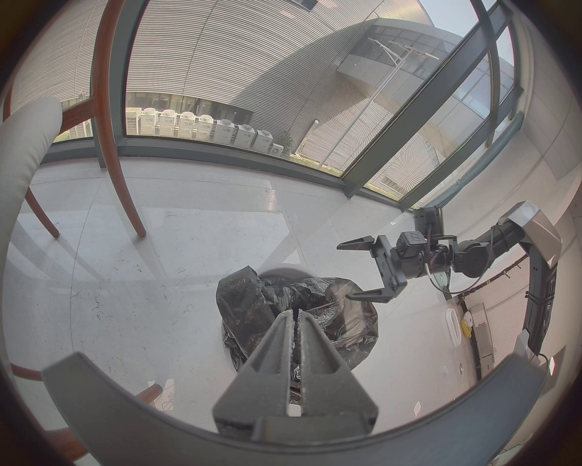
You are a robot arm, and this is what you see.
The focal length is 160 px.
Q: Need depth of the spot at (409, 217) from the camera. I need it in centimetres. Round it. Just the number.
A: 214
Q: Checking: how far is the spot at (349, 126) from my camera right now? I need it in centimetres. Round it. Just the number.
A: 80
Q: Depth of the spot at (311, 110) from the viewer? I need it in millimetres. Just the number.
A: 654
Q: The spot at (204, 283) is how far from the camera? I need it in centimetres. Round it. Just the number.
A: 39
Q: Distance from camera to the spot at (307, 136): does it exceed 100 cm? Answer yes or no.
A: no
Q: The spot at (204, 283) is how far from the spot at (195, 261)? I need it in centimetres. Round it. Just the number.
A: 7
